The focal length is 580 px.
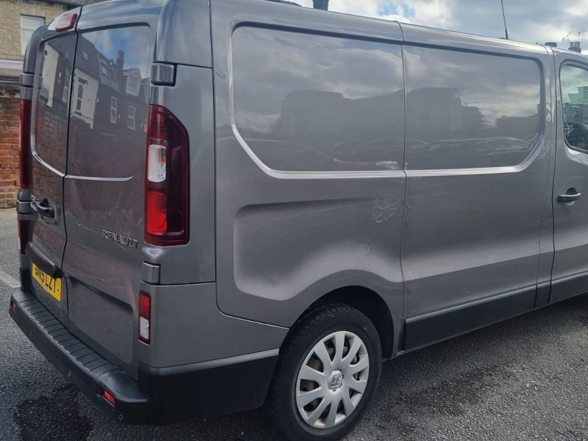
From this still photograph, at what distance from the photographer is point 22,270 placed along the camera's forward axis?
3367mm

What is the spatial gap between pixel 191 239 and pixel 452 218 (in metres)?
1.52

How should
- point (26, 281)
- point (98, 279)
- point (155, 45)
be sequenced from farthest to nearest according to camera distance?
point (26, 281) → point (98, 279) → point (155, 45)

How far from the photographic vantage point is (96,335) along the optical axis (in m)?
2.64

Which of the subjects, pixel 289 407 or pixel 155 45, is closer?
pixel 155 45

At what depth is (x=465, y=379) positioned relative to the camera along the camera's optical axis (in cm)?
349

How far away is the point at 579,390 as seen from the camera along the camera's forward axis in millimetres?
3368

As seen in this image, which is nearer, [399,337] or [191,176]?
[191,176]

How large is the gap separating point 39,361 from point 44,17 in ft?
81.0

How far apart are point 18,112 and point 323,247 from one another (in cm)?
794

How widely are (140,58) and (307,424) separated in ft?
5.67

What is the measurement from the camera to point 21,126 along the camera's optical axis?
3.29 metres

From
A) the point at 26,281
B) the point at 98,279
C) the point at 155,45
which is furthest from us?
the point at 26,281

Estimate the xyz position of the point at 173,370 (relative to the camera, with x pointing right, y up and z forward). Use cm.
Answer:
(-46, -57, 226)

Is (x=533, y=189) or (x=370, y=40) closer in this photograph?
(x=370, y=40)

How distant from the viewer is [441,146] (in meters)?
2.97

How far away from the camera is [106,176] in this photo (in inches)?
96.0

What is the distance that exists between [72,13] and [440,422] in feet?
8.92

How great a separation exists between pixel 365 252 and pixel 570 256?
1884 mm

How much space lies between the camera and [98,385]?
2410mm

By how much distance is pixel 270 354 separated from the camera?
2.47 m

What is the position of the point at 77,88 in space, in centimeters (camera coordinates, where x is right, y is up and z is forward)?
(-97, 59, 263)

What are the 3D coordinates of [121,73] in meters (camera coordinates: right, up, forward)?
(-0.70, 0.60, 2.35)
